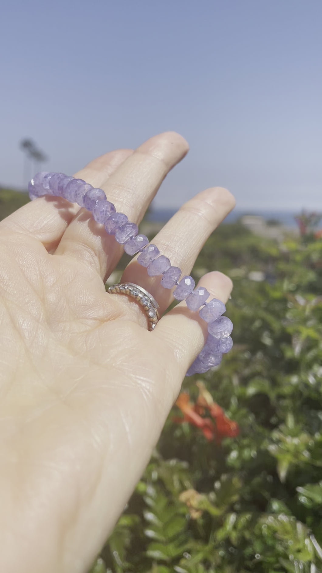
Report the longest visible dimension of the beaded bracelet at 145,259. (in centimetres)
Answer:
8 centimetres
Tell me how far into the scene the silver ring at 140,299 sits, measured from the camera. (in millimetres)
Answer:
169 millimetres
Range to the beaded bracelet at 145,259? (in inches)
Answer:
7 inches
